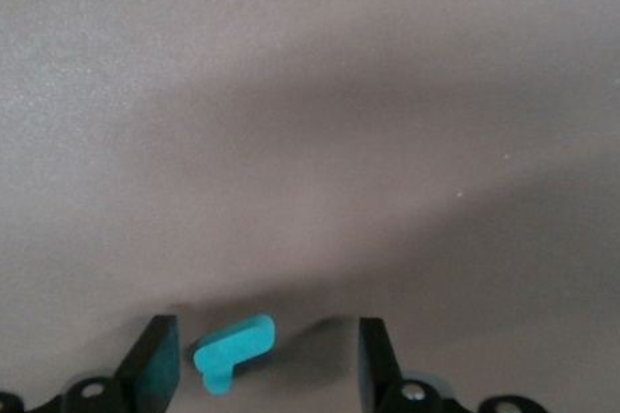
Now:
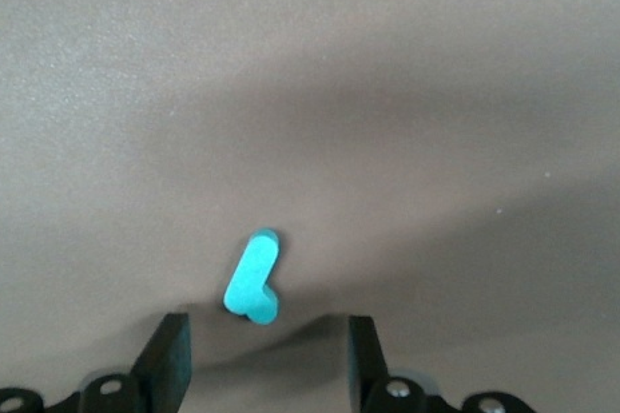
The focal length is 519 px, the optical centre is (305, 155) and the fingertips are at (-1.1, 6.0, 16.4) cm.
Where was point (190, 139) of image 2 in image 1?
[177, 135]
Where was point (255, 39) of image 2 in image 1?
[245, 34]
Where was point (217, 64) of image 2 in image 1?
[207, 60]
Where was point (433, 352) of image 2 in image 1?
[430, 347]
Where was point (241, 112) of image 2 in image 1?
[229, 107]
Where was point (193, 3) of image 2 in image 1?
out of view
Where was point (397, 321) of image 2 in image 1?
[393, 316]
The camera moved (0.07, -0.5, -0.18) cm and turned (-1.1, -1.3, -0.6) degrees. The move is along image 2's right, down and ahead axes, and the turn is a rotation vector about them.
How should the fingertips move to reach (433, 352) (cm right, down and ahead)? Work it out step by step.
Same point in image 1: (430, 347)
Lens distortion: small
Corrected for the turn = (430, 347) rotated by (1.1, 1.3, 0.6) degrees = (440, 338)
Parallax in y = 338 - 352 = -14 px
Pixels from centre = 338 - 155 = 183 px
Depth = (focal length · move down - pixels from centre · move ahead) / parallax = (519 · (-0.5) - 183 · (-0.18)) / (-14) = (-259.5 - (-32.94)) / (-14) = -226.56 / (-14) = 16.2 cm
Right of the camera = (x - centre x) · depth / focal length = (433 - 305) · 16.2 / 519 = 4.0 cm
Down from the camera = (y - centre y) · depth / focal length = (352 - 155) · 16.2 / 519 = 6.1 cm
From the fingertips = (right, down, depth) - fingertips = (4.0, 6.1, 16.2) - (-1.1, 6.0, 16.4) = (5.1, 0.1, -0.2) cm
Between the fingers? no
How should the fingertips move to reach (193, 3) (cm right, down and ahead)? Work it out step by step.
Same point in image 1: out of view, so can't triangulate
Depth by eye ≈ 14.9 cm
Right of the camera = (x - centre x) · depth / focal length = (193 - 305) · 14.9 / 519 = -3.2 cm
Down from the camera = (y - centre y) · depth / focal length = (3 - 155) · 14.9 / 519 = -4.4 cm
From the fingertips = (right, down, depth) - fingertips = (-3.2, -4.4, 14.9) - (-1.1, 6.0, 16.4) = (-2.1, -10.4, -1.5) cm
Between the fingers? no
